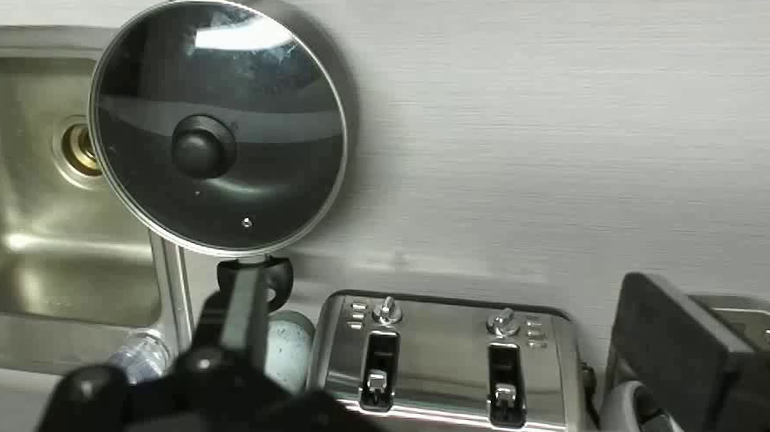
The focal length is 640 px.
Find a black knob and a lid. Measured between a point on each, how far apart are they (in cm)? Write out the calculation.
Black knob: pixel (203, 146), depth ~ 53.6 cm
Lid: pixel (215, 113), depth ~ 56.9 cm
Offset in the image plane ~ 3.4 cm
Depth offset = 56.9 - 53.6 = 3.3 cm
Distance = sqrt(offset in the image plane**2 + depth offset**2) = sqrt(3.4**2 + 3.3**2) = 4.7 cm
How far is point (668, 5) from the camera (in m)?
0.552
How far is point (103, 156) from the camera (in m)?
0.607
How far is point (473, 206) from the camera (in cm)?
67.9
